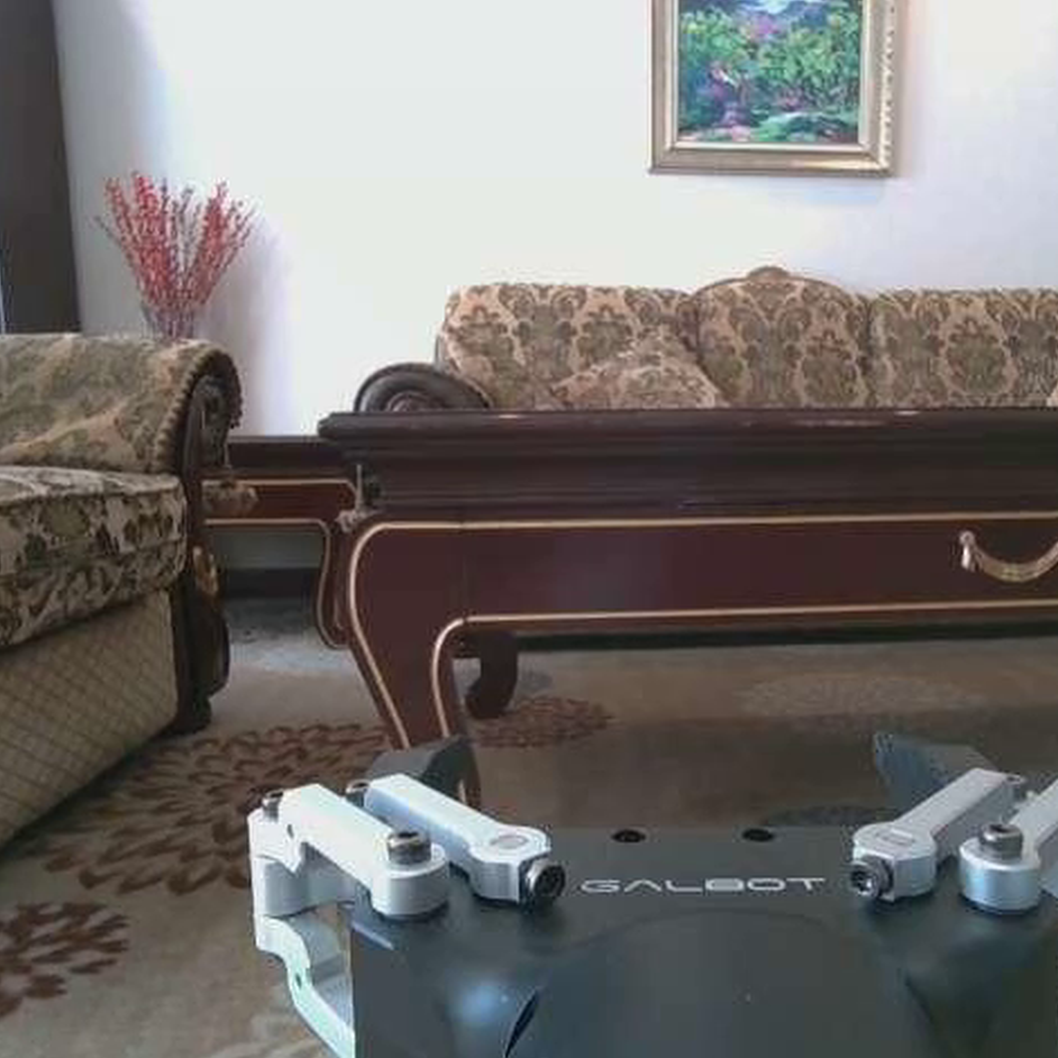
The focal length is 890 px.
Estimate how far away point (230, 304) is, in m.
2.784
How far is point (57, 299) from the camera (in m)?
2.604
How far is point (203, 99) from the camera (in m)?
2.704
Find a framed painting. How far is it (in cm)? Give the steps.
Location: (771, 86)
Endpoints: (654, 86), (892, 86)
Size in pixels = 892 − 654 = 238 px
Physical size ≈ 77.4 cm
Depth = focal length × physical size / size in pixels = 890 × 77.4 / 238 = 289.4 cm
